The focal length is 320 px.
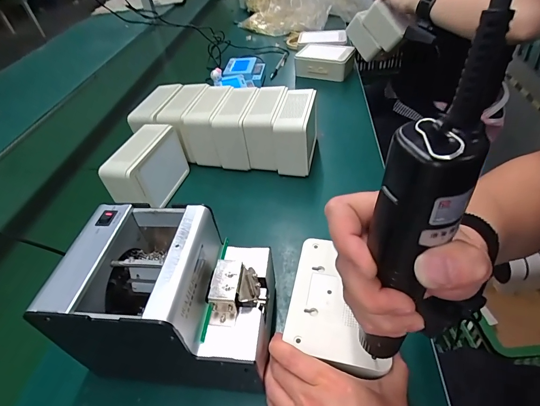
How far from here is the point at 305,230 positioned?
0.483 meters

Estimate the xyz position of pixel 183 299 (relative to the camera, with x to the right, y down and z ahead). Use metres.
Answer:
(-0.071, 0.079, 0.262)

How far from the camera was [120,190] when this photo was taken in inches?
18.46

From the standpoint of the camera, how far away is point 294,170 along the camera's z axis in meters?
0.555

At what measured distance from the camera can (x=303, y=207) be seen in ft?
1.722

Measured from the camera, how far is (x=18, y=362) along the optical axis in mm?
382

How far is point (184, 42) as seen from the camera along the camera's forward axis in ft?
4.692

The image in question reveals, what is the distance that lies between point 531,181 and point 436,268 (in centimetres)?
23.8

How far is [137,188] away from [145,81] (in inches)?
50.98

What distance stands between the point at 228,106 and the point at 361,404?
19.19 inches

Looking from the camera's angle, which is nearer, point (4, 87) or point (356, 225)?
point (356, 225)

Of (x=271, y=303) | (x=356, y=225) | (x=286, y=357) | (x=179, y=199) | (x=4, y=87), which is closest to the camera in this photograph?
(x=356, y=225)

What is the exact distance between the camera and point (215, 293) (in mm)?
297

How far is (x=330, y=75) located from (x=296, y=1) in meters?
0.468

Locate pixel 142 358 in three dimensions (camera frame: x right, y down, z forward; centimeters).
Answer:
(-13.1, 15.9, 32.7)

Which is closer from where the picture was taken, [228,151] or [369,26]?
[228,151]

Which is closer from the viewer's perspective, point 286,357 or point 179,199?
point 286,357

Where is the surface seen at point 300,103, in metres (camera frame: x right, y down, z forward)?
(0.056, -0.182, 0.586)

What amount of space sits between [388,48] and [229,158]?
456 millimetres

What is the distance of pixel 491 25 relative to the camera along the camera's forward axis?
0.110 metres

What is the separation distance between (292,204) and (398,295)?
0.349 meters

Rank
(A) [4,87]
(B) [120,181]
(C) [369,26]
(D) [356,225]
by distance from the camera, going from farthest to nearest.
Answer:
(A) [4,87] > (C) [369,26] > (B) [120,181] > (D) [356,225]

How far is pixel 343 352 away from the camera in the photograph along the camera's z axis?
0.298m
